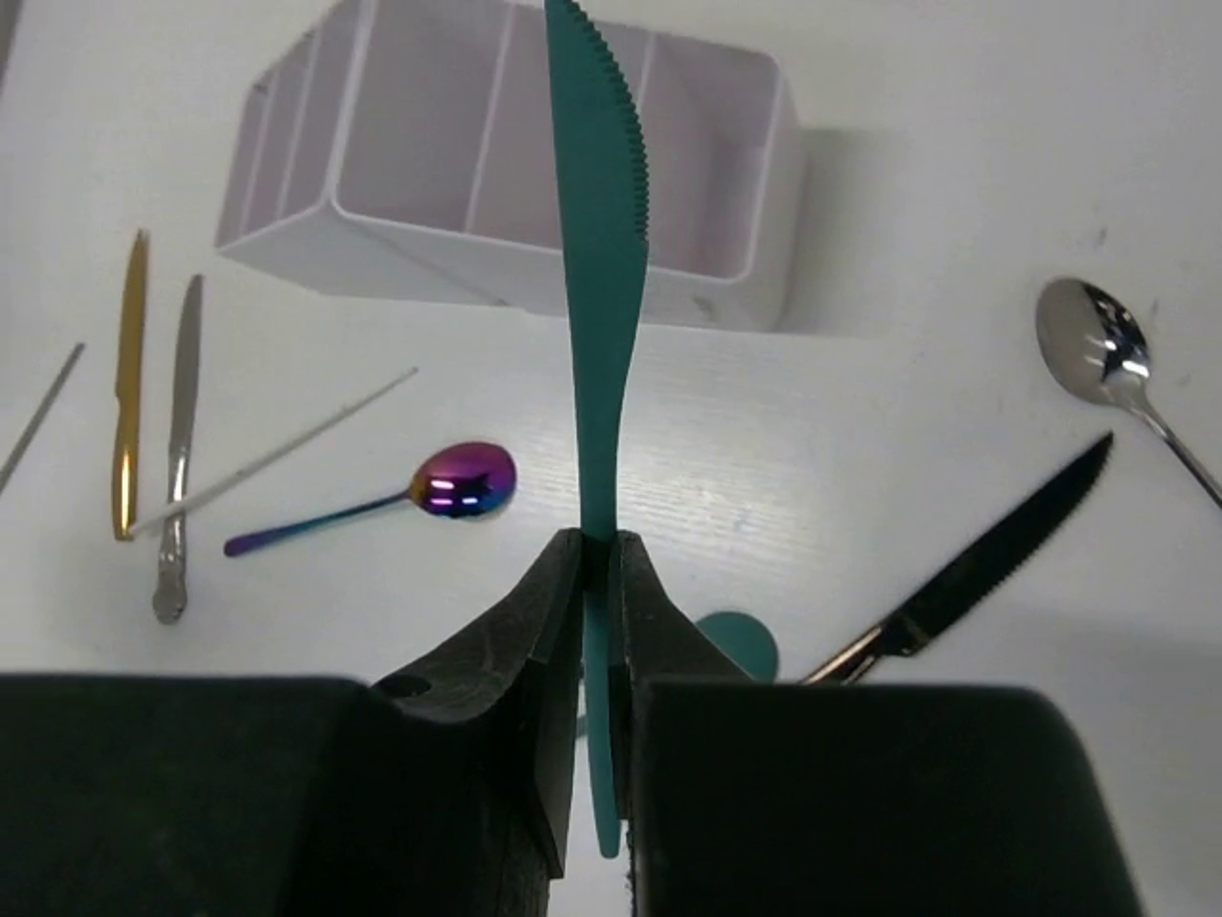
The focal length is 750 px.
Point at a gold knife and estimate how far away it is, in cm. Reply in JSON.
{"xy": [138, 262], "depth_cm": 52.1}
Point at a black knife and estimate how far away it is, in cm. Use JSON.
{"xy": [999, 553], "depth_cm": 29.9}
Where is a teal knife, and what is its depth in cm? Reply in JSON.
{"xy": [596, 125], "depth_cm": 11.1}
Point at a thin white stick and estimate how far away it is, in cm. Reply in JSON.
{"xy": [346, 411], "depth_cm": 43.5}
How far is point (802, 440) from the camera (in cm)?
33.5
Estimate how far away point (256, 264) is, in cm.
39.8
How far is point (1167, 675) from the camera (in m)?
0.274
